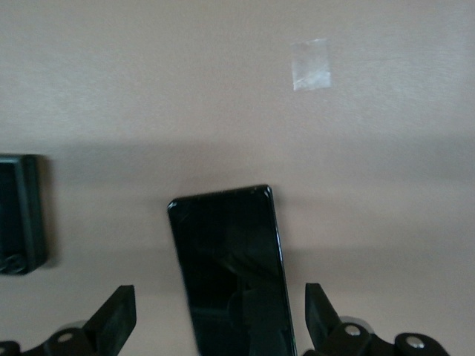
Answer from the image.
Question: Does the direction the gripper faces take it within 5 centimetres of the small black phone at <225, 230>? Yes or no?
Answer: yes

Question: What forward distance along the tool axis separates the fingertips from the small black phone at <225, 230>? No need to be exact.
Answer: 3 centimetres

